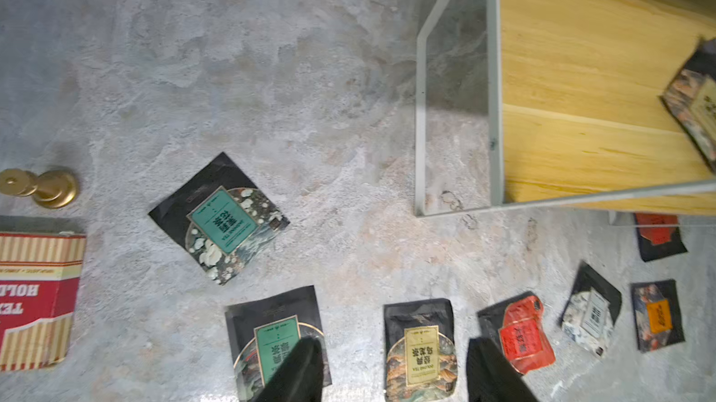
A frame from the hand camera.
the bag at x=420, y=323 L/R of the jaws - right
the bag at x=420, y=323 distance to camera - 12.7 in
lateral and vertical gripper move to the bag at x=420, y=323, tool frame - right by 1.0 in, down by 7.3 in
